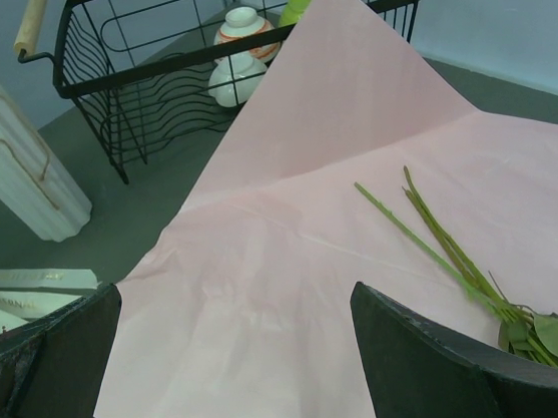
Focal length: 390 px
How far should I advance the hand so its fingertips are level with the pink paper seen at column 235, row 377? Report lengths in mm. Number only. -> 58
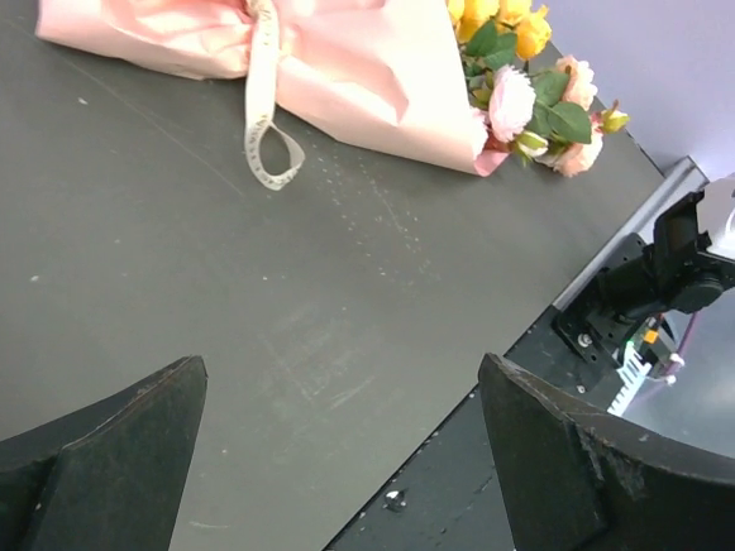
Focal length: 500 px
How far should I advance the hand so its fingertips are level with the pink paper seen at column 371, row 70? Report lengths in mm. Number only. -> 343
